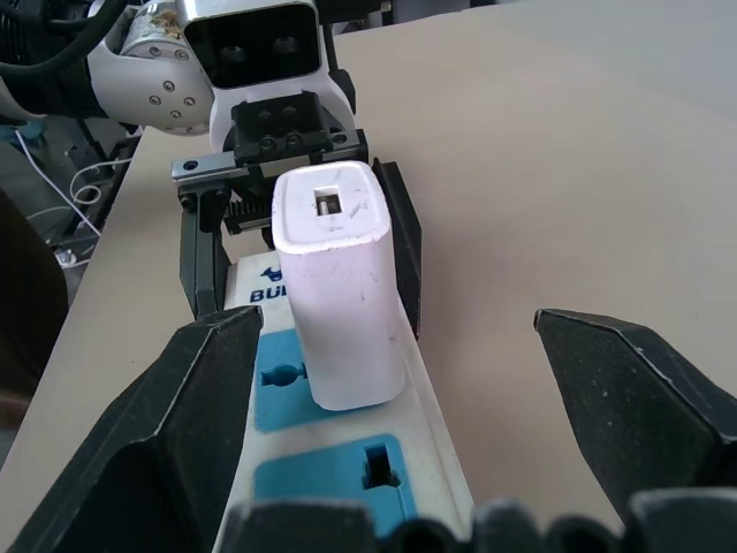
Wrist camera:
1. I'd like the distance from the camera to the charger at (341, 282). No need to be exact.
9cm
2. Which lies at a shorter distance from the camera: the spot at (598, 404) or the spot at (299, 455)?
the spot at (598, 404)
3. 20cm: is the spot at (308, 138) farther than that from the camera?
nope
4. what is distance of the spot at (337, 318) to the camera
No need to be exact.
10cm
5. In this picture, how far from the camera is the spot at (701, 459)? No need to be exact.
6cm
6. Work out how far the spot at (380, 492) is from the camera's viewpoint. No need to be exact.
9cm
7. Estimate how far the charger at (341, 282) lies from the spot at (701, 459) in the physical scene. No need to be exact.
6cm
